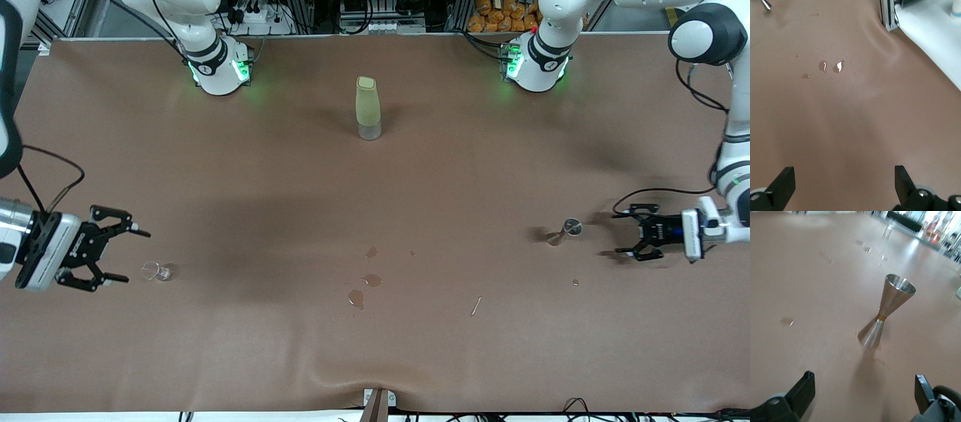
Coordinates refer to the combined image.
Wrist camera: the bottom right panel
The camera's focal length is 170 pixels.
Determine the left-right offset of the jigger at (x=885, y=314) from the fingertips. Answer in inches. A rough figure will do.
1 right
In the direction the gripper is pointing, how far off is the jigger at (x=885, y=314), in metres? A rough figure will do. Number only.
0.11
